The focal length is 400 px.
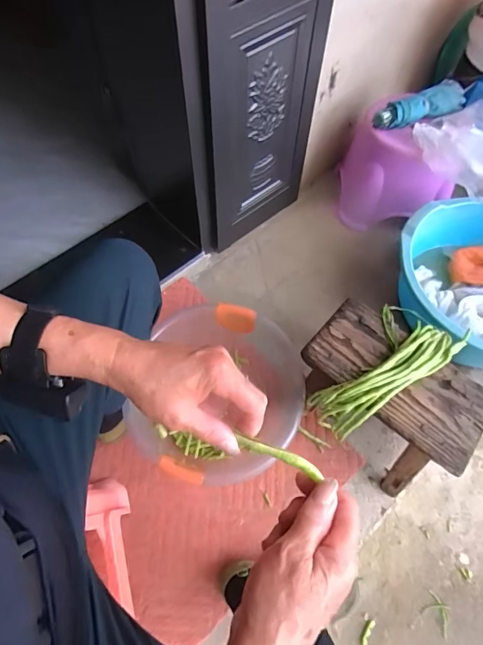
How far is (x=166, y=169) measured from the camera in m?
0.850

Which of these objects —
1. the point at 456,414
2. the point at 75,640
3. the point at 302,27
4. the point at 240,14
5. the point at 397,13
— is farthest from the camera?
the point at 397,13

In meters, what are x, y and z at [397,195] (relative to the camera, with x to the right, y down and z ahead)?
(0.325, -0.268, 0.832)

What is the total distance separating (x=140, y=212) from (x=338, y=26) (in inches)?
19.51

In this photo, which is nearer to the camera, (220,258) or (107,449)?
(107,449)

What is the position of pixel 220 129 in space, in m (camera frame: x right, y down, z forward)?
(-0.033, -0.309, 0.621)

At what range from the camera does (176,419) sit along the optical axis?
0.301 m

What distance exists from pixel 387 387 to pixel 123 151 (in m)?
0.696

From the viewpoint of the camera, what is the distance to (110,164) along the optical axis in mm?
859

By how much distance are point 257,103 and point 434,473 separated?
29.39 inches

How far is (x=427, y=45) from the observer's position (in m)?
0.790

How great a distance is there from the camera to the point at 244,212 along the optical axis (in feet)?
2.715

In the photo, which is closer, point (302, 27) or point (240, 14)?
point (240, 14)

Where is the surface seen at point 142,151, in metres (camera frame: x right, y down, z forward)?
(-0.212, -0.365, 0.821)

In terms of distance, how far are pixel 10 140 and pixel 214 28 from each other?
60.2 centimetres

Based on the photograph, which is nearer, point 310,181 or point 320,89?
point 320,89

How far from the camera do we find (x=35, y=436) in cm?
38.5

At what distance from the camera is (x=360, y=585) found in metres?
0.736

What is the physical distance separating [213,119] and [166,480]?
62.6 cm

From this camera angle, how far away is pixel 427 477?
2.626 feet

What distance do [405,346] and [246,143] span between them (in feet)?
1.395

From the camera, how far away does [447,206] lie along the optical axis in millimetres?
746

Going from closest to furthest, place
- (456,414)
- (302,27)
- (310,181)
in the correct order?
1. (302,27)
2. (456,414)
3. (310,181)
